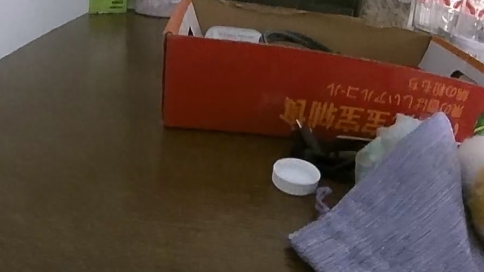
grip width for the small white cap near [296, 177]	2.9 cm
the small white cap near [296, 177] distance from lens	24.9 cm
